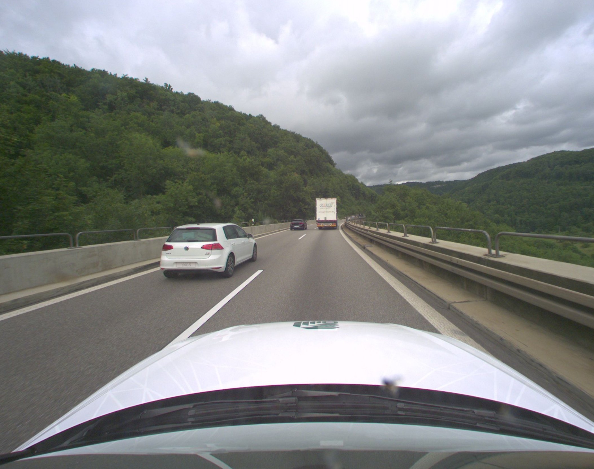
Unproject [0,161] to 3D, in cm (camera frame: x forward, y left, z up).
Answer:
(936, 960, 238)

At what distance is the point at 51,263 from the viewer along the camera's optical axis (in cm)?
668

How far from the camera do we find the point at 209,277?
5935mm

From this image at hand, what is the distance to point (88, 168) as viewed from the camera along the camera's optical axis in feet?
168

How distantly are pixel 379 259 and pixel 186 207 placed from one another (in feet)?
156

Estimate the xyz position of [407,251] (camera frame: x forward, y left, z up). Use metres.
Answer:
(7.86, -3.24, -0.49)

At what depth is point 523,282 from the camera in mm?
3277

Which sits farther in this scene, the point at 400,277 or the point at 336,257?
the point at 336,257

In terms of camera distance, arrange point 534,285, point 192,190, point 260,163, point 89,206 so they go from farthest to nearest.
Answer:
point 260,163 → point 192,190 → point 89,206 → point 534,285

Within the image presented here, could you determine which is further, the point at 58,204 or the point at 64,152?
the point at 64,152

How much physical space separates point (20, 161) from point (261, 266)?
8.79m

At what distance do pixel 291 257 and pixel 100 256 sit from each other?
5.95 meters

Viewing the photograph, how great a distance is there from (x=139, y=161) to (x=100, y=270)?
159ft

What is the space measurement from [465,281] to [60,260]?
8.91 metres

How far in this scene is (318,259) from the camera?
10.1 meters

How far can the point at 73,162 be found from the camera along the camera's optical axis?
162ft

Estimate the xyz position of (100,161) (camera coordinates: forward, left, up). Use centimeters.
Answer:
(5268, 3660, 1350)

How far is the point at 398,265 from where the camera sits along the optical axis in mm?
7849

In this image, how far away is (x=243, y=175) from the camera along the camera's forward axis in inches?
2610

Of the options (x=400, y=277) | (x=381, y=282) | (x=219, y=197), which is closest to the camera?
(x=381, y=282)

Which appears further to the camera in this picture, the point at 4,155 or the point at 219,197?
the point at 219,197

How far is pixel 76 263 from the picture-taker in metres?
7.29

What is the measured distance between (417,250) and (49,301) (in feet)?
26.0
